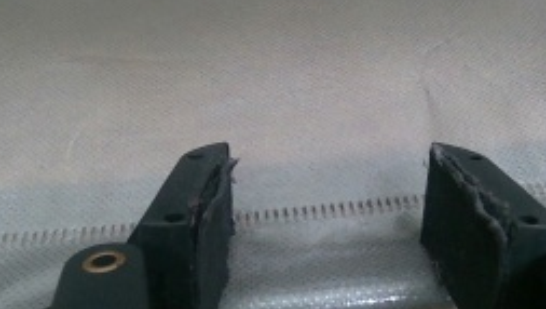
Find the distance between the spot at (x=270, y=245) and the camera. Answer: The spot at (x=270, y=245) lies at roughly 9.5 cm from the camera.
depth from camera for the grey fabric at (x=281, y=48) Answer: The camera is separated from the grey fabric at (x=281, y=48) by 14.0 cm.
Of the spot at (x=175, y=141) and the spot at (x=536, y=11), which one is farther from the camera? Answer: As for the spot at (x=536, y=11) and the spot at (x=175, y=141), the farther away is the spot at (x=536, y=11).
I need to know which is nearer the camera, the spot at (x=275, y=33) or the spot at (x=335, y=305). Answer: Looking at the spot at (x=275, y=33) and the spot at (x=335, y=305), the camera sits closer to the spot at (x=335, y=305).
